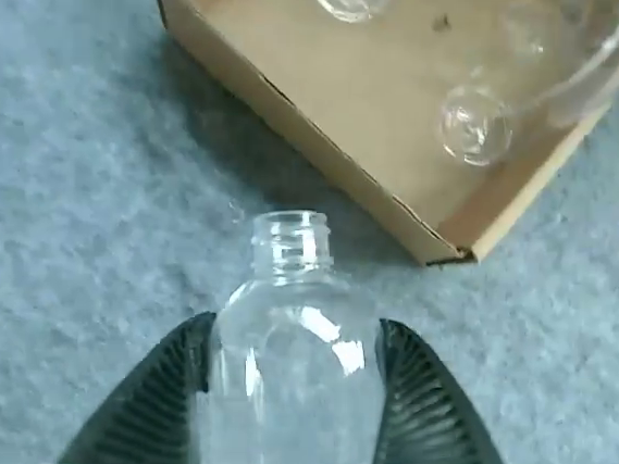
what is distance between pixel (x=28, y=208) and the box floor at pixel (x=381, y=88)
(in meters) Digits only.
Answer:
0.150
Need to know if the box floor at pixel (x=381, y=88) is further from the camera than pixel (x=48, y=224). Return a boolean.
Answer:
true
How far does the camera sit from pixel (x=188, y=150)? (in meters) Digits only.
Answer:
0.198
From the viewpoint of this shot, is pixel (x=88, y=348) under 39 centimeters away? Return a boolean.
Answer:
true
